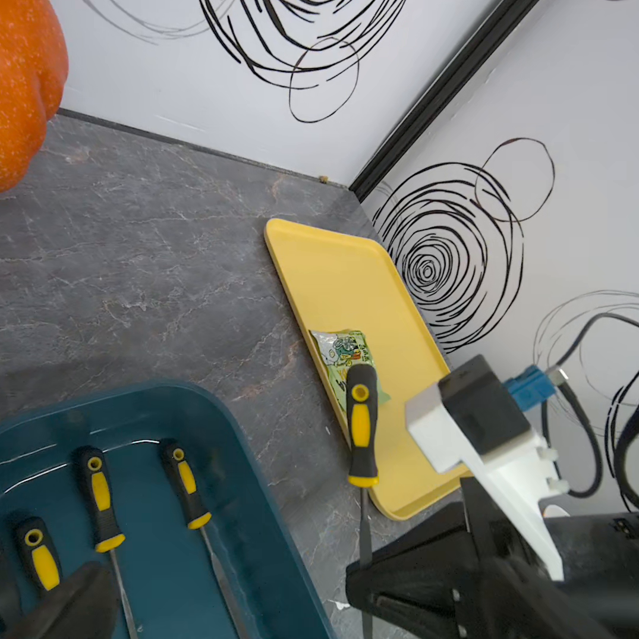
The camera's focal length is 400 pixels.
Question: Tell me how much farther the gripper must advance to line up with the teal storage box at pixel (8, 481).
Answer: Approximately 4.6 in

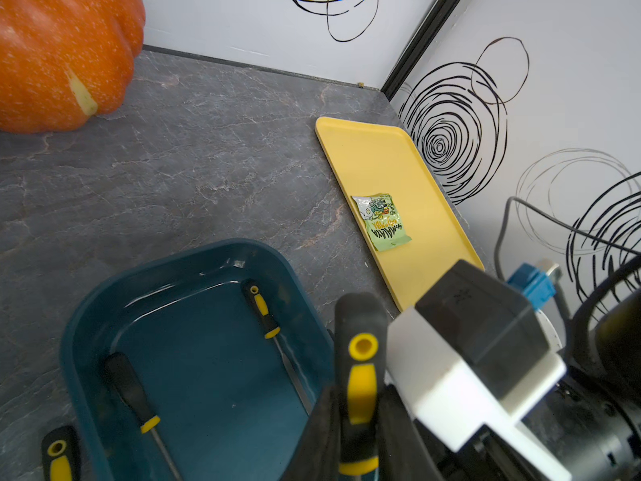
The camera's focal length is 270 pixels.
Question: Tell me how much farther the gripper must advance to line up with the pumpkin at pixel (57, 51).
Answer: Approximately 7.3 in

